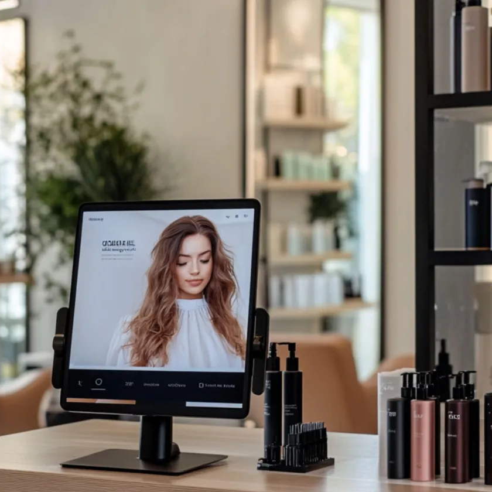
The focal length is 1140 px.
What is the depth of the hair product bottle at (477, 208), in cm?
246.3
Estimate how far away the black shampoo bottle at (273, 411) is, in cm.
200.2
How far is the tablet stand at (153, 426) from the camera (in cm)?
204.3
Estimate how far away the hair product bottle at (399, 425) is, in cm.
189.5
